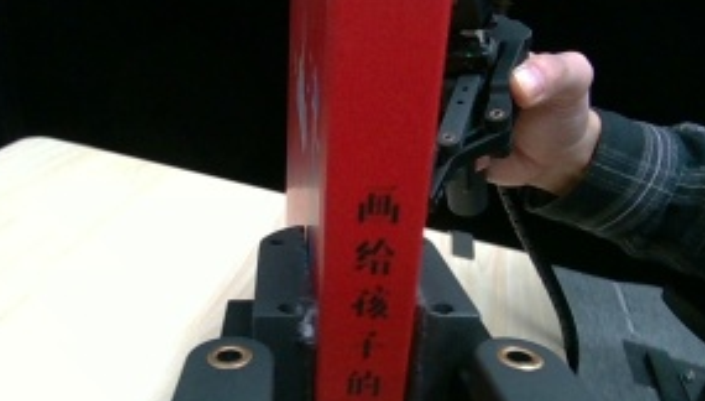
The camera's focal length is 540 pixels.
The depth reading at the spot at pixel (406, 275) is 7.2 cm.
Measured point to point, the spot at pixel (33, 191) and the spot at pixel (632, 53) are 102.2 cm apart.
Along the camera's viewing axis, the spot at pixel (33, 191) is 50.3 cm out.
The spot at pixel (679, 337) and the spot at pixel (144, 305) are 167.3 cm apart.
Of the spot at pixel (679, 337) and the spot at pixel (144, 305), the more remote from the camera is the spot at pixel (679, 337).
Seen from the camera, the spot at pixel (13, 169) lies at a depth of 53.5 cm.
